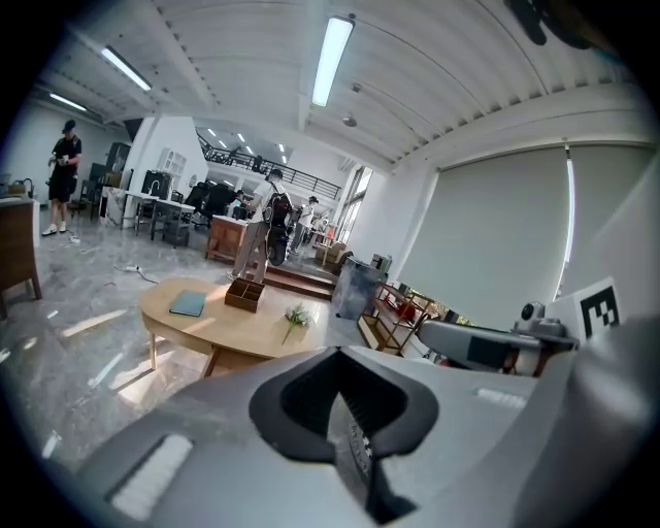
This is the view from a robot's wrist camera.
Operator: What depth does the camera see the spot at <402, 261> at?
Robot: About 201.9 cm.
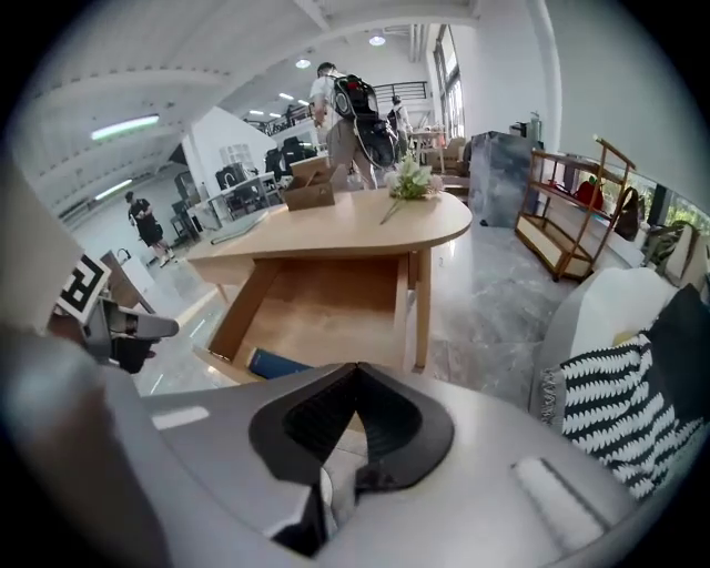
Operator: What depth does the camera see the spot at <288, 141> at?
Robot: About 265.2 cm.
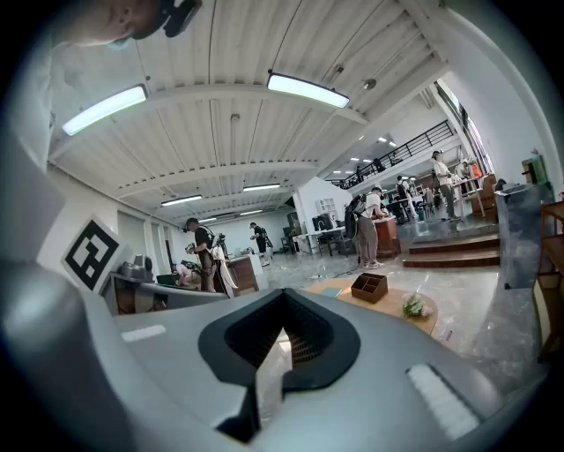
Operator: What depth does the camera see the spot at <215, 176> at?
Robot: About 270.5 cm.
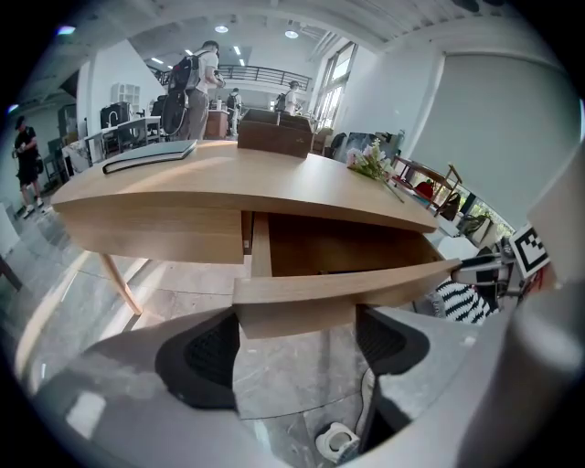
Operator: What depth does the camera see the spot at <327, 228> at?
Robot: About 26.8 cm.
